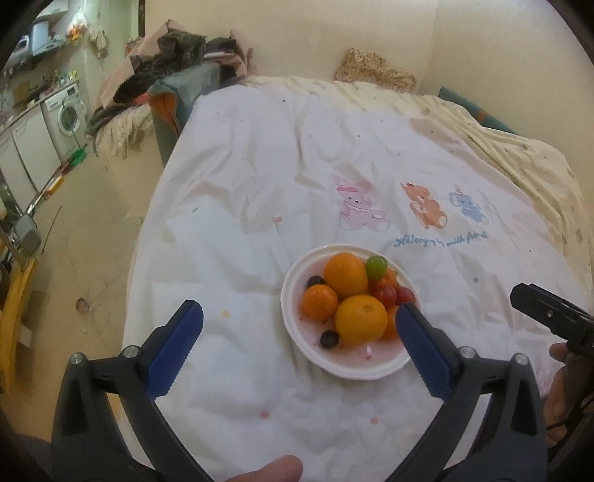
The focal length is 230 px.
Operator: How far is pixel (380, 379) from me, looking through this camera? Measure in inches.
Robot: 9.0 inches
Operator: Depth to pixel (249, 294), please. Measure in inches.
Robot: 10.9 inches
Operator: I need to know which of pixel (386, 313) and pixel (303, 151) is farther from the camera.
Robot: pixel (303, 151)
Operator: what is distance between pixel (303, 151) and pixel (386, 313)
Measure in inches.
Robot: 15.5 inches
